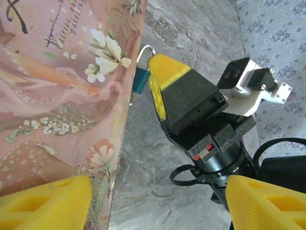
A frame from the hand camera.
- In tool terms, how much left/right and up/down until the tool tip points at the pink packet @ (57, 87) in millimeters?
= left: 50, then up: 43
- if the hand moves 35 millimetres straight ahead, does it still fall short of the pink packet @ (57, 87)
True or false?
= False.
